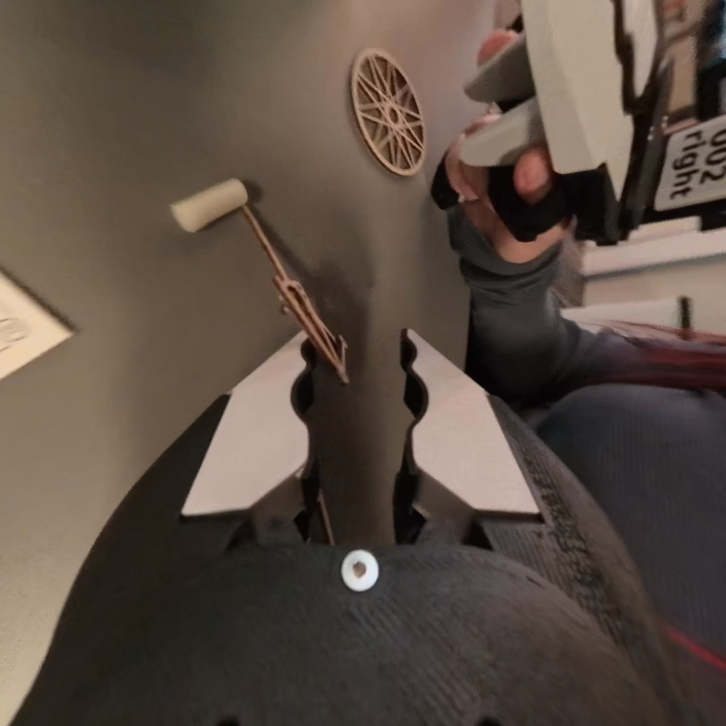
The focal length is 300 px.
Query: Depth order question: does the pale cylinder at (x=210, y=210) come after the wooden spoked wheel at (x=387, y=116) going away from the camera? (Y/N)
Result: N
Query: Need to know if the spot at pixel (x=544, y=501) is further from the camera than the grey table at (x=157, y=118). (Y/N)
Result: N
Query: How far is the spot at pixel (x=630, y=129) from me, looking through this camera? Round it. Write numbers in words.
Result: Twelve centimetres
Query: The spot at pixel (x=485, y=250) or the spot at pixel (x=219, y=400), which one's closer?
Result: The spot at pixel (x=219, y=400)
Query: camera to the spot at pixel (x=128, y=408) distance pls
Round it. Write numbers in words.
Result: Eleven centimetres
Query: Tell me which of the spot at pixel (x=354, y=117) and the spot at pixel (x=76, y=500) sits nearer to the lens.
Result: The spot at pixel (x=76, y=500)
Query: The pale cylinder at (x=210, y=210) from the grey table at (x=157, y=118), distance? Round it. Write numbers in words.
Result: Three centimetres
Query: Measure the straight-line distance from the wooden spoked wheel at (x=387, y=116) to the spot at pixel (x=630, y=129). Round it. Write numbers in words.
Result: Twelve centimetres
